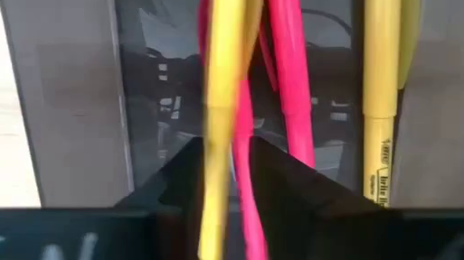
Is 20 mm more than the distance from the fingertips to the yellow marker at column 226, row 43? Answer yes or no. No
